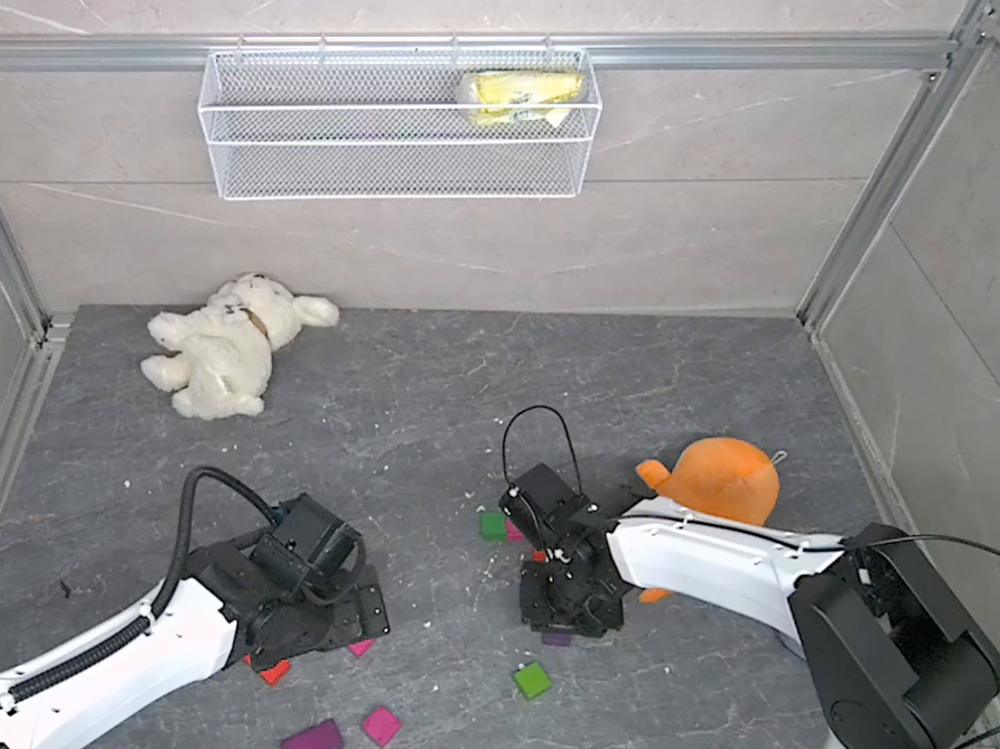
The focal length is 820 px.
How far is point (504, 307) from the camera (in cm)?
124.9
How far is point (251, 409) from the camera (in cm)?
107.6
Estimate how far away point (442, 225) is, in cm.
115.3
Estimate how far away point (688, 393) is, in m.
1.15
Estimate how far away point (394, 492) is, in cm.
104.3
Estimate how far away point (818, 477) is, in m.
1.05
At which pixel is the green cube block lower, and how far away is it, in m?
(534, 681), 0.877 m
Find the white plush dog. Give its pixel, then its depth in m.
(217, 370), 1.044 m
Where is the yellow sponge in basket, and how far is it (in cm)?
(494, 97), 87.0 cm
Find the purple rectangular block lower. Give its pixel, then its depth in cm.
(307, 747), 83.7 cm
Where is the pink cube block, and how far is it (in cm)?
(383, 727), 84.8 cm
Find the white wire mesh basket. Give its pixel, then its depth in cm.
(454, 123), 91.5 cm
